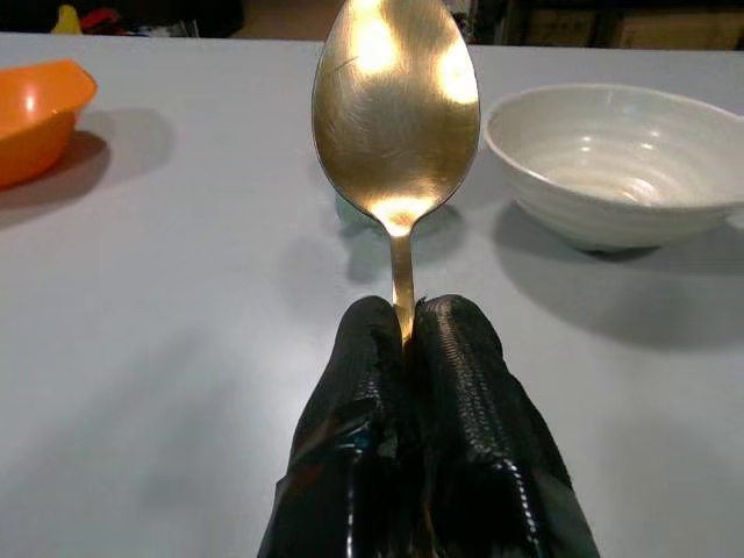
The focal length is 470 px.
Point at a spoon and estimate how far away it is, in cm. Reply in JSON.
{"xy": [396, 109], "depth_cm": 12.2}
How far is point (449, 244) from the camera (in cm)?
28.1
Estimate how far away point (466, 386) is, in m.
0.068
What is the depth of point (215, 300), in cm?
25.3
